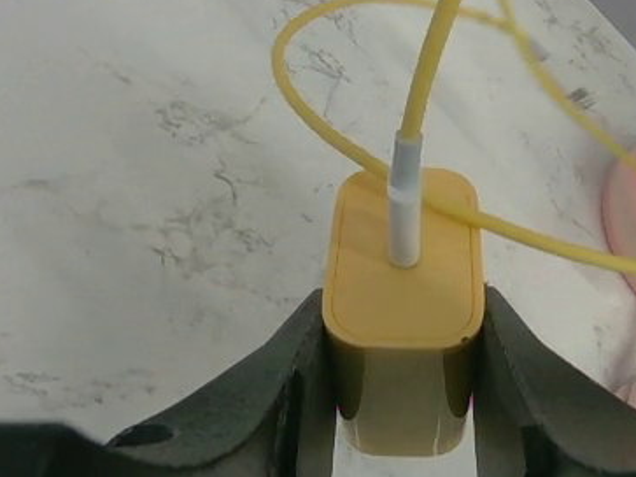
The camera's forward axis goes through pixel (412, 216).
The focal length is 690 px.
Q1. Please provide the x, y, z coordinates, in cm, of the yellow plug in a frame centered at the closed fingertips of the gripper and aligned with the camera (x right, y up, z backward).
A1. (0.0, 0.0, 3.2)

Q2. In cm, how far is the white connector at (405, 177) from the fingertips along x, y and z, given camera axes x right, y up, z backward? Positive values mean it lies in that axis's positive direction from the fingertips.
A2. (0.0, 2.5, 3.7)

